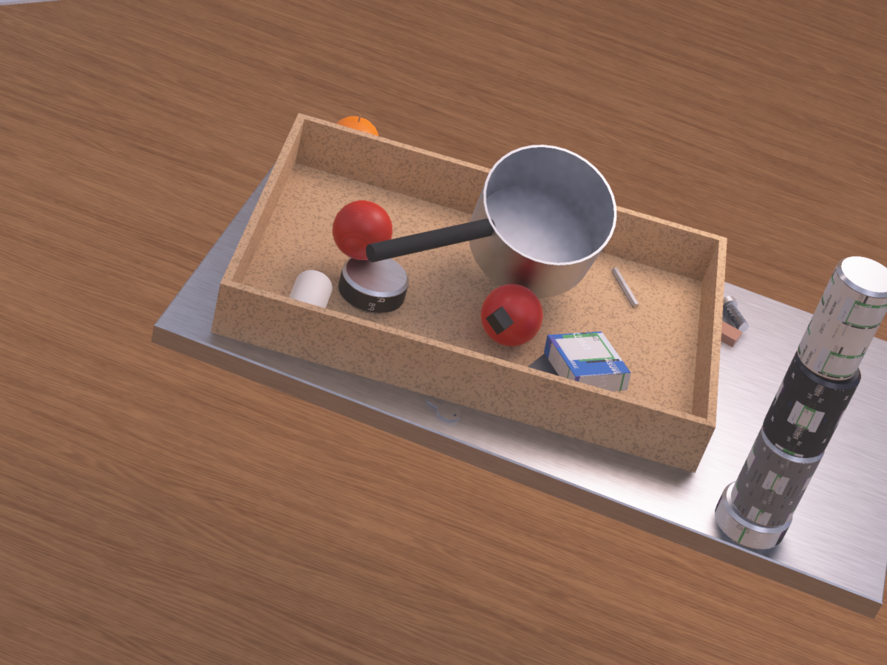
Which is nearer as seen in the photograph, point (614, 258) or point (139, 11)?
point (614, 258)

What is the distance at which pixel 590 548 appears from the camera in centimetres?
289.4

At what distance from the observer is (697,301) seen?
233.1 cm

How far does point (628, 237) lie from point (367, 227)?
412 mm

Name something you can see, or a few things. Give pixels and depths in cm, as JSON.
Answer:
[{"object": "can", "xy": [772, 483], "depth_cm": 192.4}, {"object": "pot", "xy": [532, 219], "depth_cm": 223.0}]

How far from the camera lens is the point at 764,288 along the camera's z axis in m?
3.603

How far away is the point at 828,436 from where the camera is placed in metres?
1.884

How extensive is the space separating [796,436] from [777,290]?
177.0 centimetres

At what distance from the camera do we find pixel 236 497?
2.796 m

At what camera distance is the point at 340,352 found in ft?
6.703

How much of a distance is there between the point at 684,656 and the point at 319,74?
1670 millimetres

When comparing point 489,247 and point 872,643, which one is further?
point 872,643

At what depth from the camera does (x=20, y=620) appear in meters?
2.509

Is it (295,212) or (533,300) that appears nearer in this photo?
(533,300)

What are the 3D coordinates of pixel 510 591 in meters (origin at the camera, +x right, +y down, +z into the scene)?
(0.107, 0.415, 2.777)

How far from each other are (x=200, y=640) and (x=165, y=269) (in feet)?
2.860

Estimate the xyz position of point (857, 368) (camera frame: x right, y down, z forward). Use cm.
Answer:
(43.8, 3.8, 183.5)

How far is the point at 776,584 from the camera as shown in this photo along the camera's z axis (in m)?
2.931
